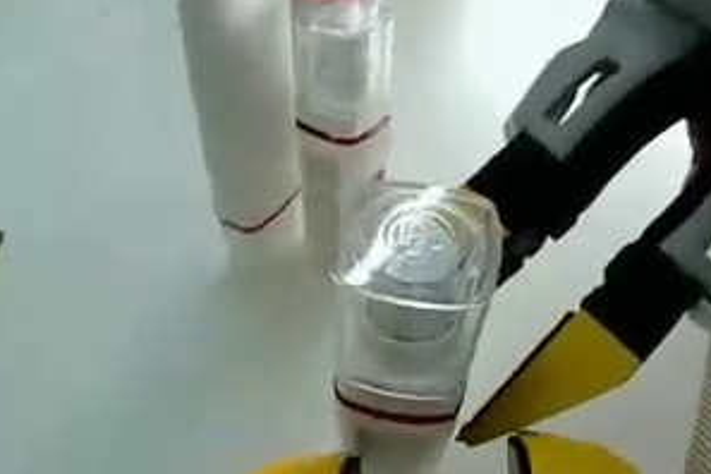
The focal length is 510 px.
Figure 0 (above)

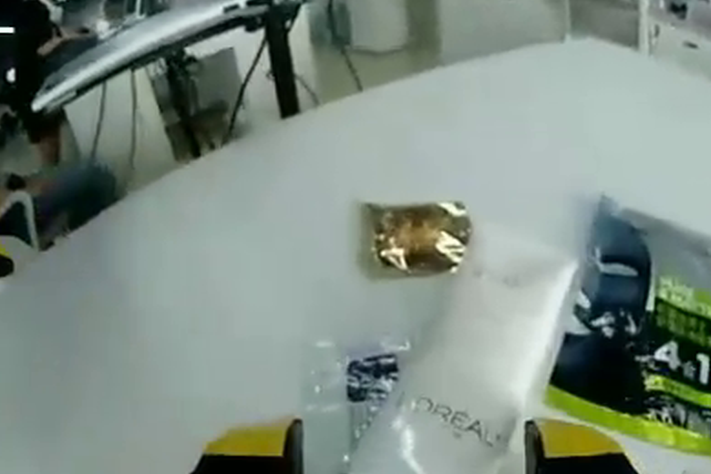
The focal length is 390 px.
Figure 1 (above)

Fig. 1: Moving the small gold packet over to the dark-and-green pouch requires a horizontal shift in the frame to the right.
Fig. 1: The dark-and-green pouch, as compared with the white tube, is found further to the right in the image.
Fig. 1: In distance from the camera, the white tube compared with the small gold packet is closer.
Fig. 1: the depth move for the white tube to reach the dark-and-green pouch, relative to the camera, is farther
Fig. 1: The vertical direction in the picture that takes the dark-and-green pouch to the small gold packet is up.
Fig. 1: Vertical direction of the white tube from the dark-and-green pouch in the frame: down
